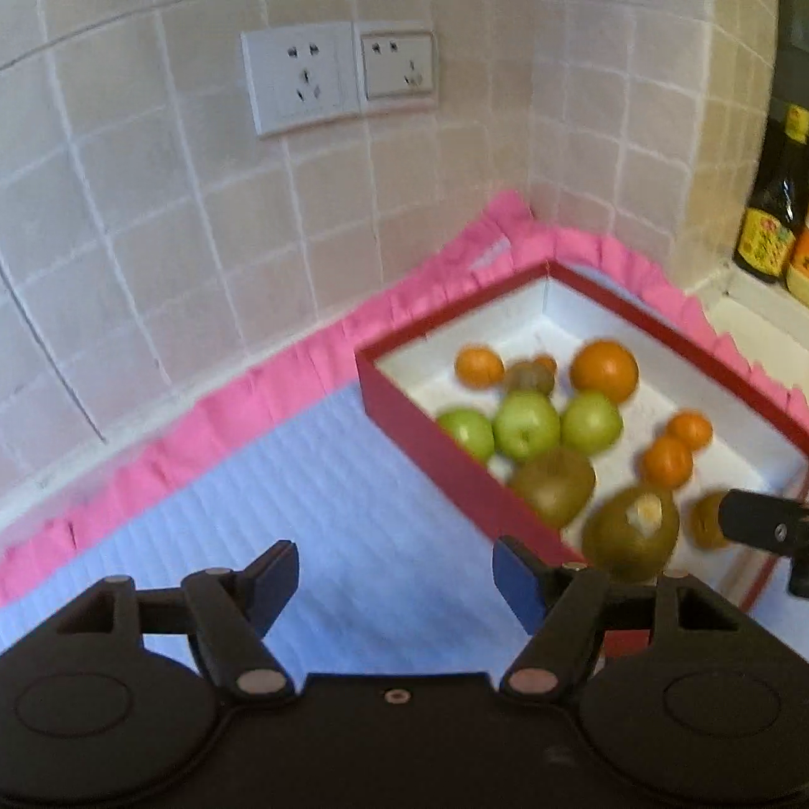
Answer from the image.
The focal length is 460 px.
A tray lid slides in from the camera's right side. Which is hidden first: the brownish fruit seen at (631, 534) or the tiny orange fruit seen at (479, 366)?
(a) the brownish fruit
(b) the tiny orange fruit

a

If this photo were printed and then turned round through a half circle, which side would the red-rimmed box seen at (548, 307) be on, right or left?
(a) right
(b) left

b

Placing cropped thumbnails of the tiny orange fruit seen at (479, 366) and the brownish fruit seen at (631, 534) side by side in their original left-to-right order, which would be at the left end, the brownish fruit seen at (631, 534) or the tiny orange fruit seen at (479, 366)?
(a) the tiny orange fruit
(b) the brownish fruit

a

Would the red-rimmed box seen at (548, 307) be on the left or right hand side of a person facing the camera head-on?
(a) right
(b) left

b

